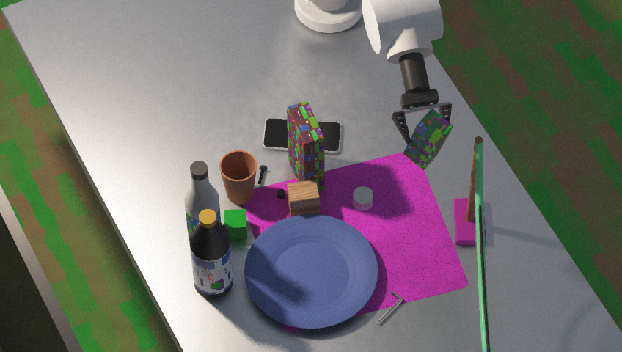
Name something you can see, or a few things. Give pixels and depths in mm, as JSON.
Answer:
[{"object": "cylinder", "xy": [362, 198], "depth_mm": 3560}, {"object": "plate", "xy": [311, 271], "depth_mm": 3498}]

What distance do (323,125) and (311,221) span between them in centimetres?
21.5

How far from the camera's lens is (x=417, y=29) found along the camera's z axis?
3.304 meters

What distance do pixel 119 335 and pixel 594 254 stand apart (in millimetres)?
1058

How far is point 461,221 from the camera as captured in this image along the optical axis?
3543 millimetres

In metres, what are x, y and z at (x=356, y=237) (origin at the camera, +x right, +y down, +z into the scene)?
(0.081, 0.109, 3.524)

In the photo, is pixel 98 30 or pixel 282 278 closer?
pixel 282 278

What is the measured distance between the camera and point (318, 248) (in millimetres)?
3525

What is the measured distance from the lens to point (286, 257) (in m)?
3.515

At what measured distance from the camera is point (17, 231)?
3182 millimetres

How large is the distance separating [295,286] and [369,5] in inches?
20.53

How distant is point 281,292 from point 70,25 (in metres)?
0.725

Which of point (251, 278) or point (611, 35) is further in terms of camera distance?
point (611, 35)

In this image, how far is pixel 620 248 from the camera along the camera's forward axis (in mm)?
4400

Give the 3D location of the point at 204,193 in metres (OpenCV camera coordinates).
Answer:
(-0.182, 0.029, 3.386)

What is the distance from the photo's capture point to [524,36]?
186.40 inches

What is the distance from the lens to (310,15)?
3.782m
